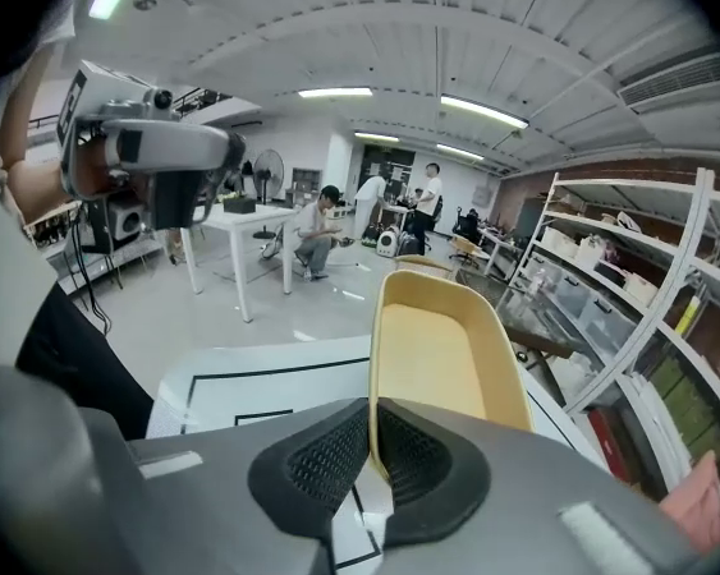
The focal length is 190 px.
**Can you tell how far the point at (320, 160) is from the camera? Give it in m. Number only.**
4.60

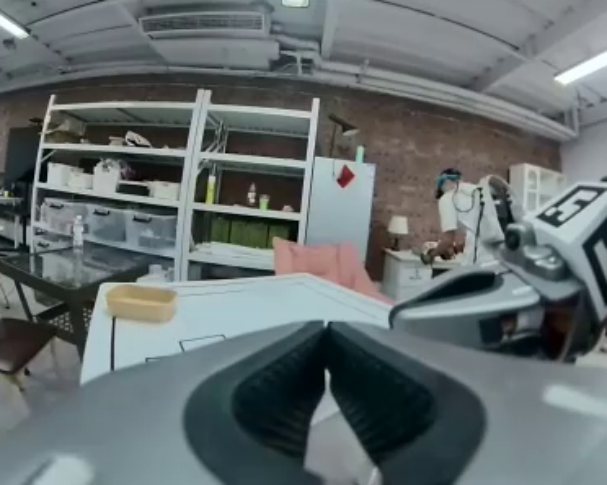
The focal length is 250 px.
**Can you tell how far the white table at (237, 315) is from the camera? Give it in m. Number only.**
0.67

